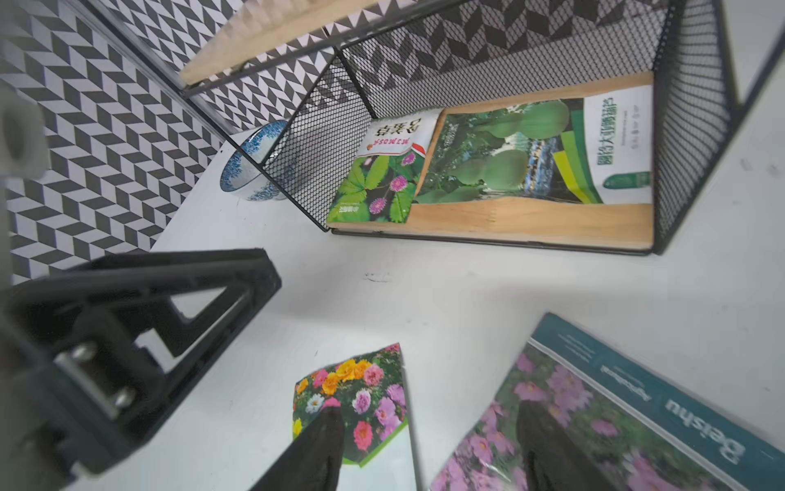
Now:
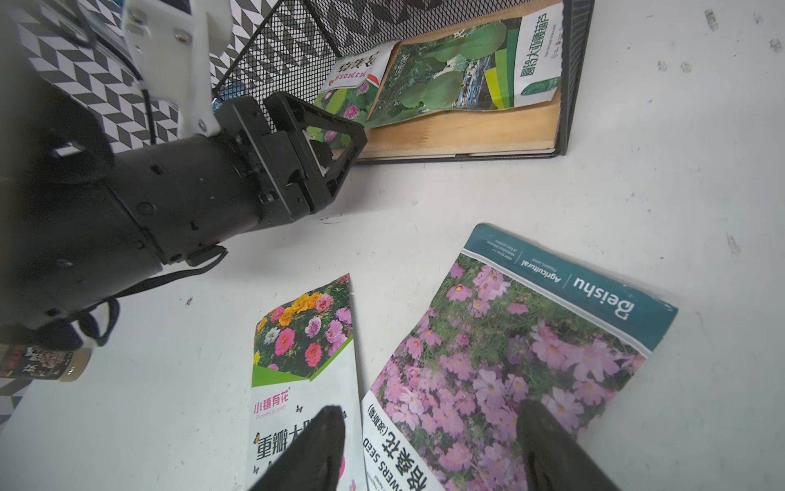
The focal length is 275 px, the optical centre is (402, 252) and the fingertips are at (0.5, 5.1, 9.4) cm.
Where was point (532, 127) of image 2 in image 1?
[622, 223]
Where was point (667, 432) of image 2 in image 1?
out of view
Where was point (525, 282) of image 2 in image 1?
[610, 395]
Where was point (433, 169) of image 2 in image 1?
[496, 248]
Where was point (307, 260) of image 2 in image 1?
[351, 319]
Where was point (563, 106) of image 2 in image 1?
[662, 203]
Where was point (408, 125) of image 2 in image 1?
[468, 204]
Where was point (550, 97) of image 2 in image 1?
[646, 195]
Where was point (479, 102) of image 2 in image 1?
[552, 187]
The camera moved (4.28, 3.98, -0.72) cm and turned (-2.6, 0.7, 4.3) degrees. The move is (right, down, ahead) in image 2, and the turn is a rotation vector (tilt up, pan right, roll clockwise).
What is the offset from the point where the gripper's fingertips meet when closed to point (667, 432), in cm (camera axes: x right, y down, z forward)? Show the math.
Match in image 1: out of view, so can't triangulate
Depth by eye ≈ 11.3 cm
Right of the camera ≈ 10.9 cm
Down from the camera ≈ 6.9 cm
From the fingertips = (right, down, depth) − fingertips = (10.9, 6.9, 11.3) − (0.5, 5.1, 9.4) = (10.4, 1.8, 1.9) cm
Would the fingertips close on that exact spot? no
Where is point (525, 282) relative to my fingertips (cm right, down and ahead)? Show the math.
Match in image 1: (610, 395)
Lens distortion: small
Without the rotation = (610, 395) rotated by (2.6, -0.7, -4.3) degrees = (610, 363)
Parallax in x = 610 − 525 = 85 px
Pixels from centre = 610 − 402 = 208 px
Depth = (focal length × move right − pixels from centre × move ahead) / parallax = (275 × 4.28 − 208 × (-0.72)) / 85 = (1177 − (-149.76)) / 85 = 1326.76 / 85 = 15.6 cm
Right of the camera = (x − centre x) × depth / focal length = (525 − 402) × 15.6 / 275 = 7.0 cm
Down from the camera = (y − centre y) × depth / focal length = (282 − 252) × 15.6 / 275 = 1.7 cm
From the fingertips = (right, down, depth) − fingertips = (7.0, 1.7, 15.6) − (0.5, 5.1, 9.4) = (6.5, -3.4, 6.2) cm
Would the fingertips close on that exact spot? no
